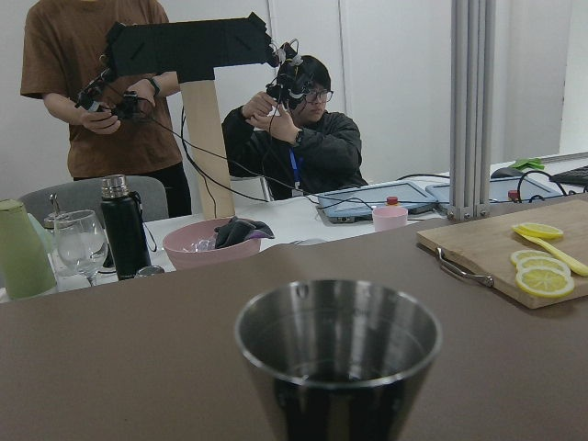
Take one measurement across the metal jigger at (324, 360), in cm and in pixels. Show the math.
True size ≈ 4.0 cm
Edges: (247, 360), (435, 360)
Apparent size = 435 - 247 = 188 px
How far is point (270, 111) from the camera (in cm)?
134.4
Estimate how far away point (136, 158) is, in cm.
153.8
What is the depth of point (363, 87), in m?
2.738
